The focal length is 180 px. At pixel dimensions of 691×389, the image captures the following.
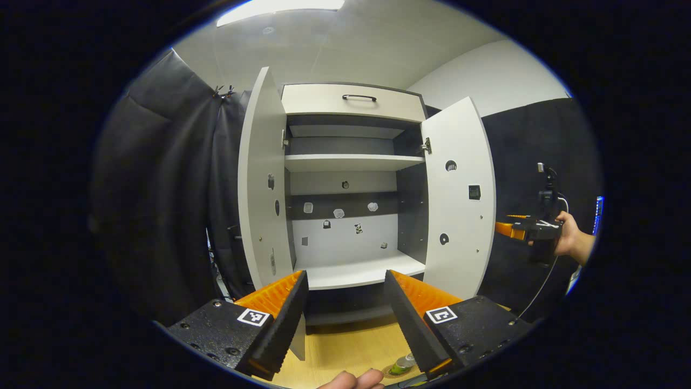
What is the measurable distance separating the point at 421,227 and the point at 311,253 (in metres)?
0.477

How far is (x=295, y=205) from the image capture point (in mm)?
707

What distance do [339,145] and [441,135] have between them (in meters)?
0.451

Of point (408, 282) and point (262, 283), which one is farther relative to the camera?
point (262, 283)

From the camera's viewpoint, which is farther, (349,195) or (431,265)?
(349,195)

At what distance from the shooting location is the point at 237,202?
0.736m

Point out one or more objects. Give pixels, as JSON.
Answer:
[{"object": "bottle", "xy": [404, 363]}]

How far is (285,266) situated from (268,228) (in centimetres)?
15.5

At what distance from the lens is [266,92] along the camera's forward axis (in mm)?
233

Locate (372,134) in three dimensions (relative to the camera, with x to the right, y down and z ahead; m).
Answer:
(0.123, -0.320, 0.716)

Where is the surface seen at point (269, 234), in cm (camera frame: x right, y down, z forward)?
(-13.5, 7.6, 28.4)

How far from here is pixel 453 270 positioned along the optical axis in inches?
15.16

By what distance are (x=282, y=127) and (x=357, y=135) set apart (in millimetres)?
400

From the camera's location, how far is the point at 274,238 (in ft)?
1.036

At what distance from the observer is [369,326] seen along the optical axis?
1.840 feet

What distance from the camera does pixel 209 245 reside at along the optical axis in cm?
63.9

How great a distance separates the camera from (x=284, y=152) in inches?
18.29
